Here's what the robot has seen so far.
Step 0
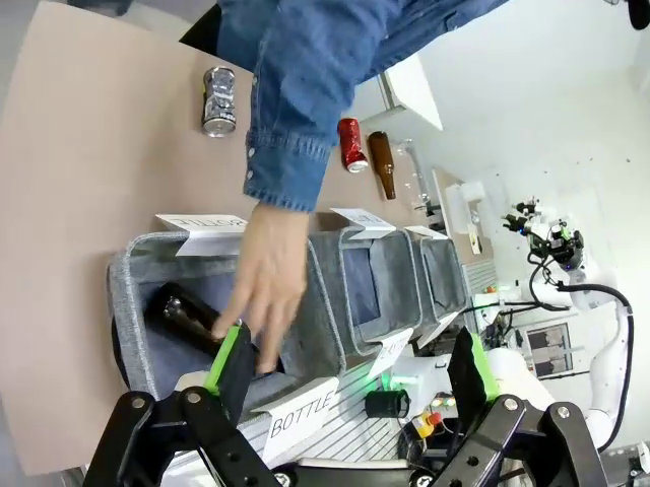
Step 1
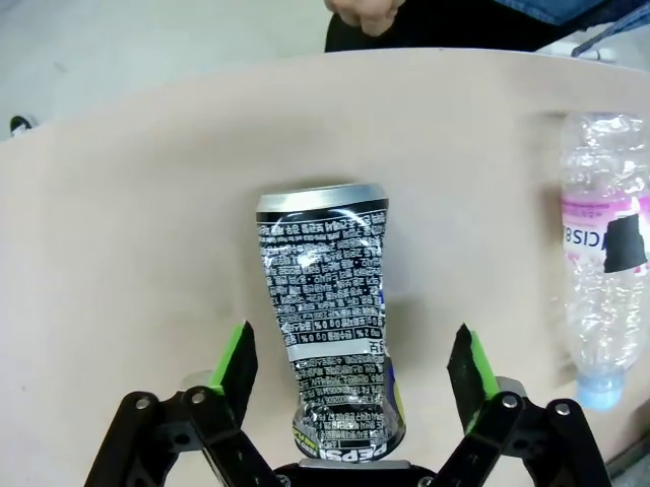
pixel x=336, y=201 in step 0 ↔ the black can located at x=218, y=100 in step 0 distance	36.1 cm
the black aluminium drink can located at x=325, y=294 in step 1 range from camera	12.3 cm
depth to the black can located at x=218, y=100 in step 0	52.1 cm
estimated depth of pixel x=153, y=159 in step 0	46.2 cm
